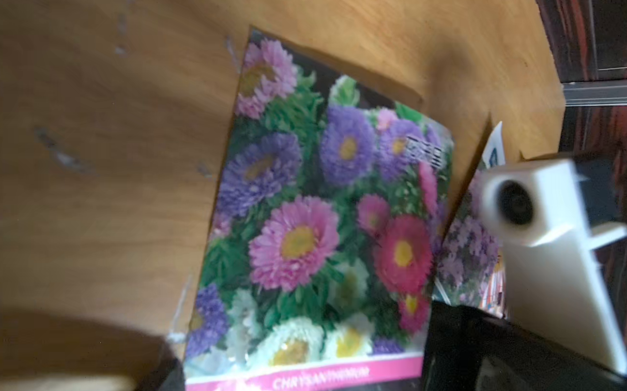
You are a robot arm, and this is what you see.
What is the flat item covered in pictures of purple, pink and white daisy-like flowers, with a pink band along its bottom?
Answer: It is a chrysanthemum packet, probably for seeds.
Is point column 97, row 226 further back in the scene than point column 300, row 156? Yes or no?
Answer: No.
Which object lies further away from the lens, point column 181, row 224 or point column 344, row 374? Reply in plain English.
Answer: Ranking point column 181, row 224 and point column 344, row 374 by depth, the farther comes out as point column 344, row 374.
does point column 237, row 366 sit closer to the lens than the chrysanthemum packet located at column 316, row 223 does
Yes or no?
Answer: Yes.
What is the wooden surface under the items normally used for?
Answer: It is normally used for resting things on.
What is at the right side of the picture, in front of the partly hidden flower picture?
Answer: A white plastic-looking part with a dark round hole
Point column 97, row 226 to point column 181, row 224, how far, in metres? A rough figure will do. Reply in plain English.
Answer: Taking depth into account, point column 97, row 226 and point column 181, row 224 are 0.02 meters apart.
